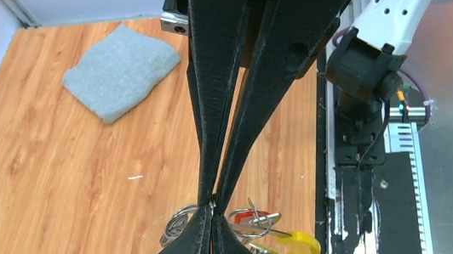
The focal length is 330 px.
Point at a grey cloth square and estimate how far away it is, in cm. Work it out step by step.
Pixel: (118, 70)
Edges: (85, 104), (152, 38)
Size in the image = √((152 − 85)² + (104 − 38)²) = 94 px
Physical size ≈ 18.7 cm
Depth = focal length × physical size / size in the image = 330 × 18.7 / 94 = 65.6 cm
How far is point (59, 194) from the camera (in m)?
0.585
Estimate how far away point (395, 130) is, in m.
0.504
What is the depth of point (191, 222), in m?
0.122
